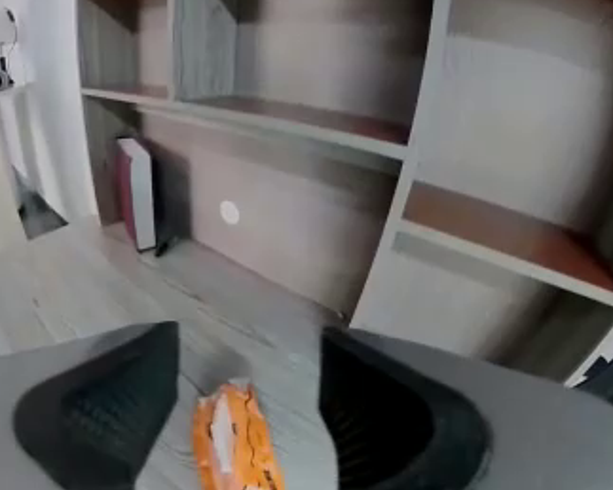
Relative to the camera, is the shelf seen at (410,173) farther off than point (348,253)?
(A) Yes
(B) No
(B) No
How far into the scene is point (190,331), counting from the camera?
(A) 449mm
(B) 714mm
(A) 449mm
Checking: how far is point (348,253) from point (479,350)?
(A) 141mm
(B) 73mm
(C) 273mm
(C) 273mm
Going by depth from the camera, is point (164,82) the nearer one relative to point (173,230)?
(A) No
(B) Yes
(B) Yes
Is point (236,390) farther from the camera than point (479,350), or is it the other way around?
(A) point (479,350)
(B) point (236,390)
(A) point (479,350)
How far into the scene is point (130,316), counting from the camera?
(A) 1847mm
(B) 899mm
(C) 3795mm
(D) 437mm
(D) 437mm
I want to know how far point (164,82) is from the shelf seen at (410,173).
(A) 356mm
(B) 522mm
(B) 522mm
